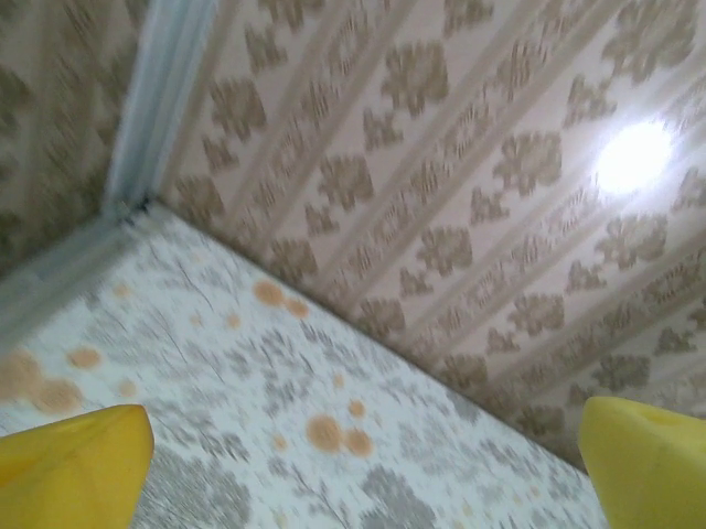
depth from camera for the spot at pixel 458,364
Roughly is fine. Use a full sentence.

Measured from the camera, the spot at pixel 458,364 is 24 in away.

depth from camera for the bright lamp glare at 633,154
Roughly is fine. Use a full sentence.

Measured from the camera, the bright lamp glare at 633,154 is 16 in away.

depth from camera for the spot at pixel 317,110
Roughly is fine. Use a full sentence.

Measured from the camera, the spot at pixel 317,110 is 18 in away.

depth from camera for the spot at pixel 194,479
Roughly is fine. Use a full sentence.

Measured from the camera, the spot at pixel 194,479 is 14 in away.

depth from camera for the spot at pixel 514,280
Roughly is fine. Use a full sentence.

Measured from the camera, the spot at pixel 514,280 is 20 in away.

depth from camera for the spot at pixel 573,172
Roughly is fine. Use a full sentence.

Measured from the camera, the spot at pixel 573,172 is 17 in away.

